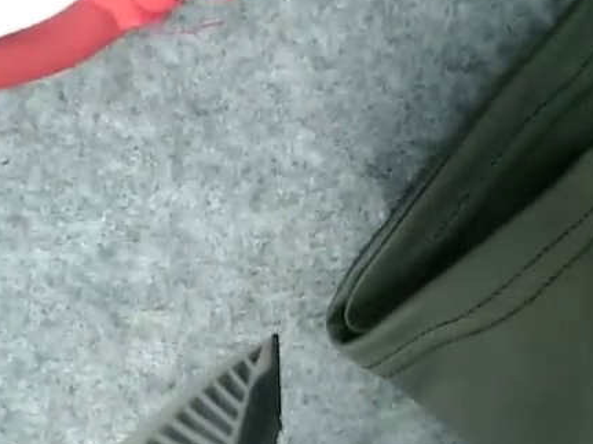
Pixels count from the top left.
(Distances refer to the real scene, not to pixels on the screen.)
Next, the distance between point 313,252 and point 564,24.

About 8 centimetres

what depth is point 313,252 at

About 16 centimetres

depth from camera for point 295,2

About 14 centimetres

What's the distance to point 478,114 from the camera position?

About 14 centimetres

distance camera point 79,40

About 13 centimetres

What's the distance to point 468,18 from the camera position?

About 14 centimetres

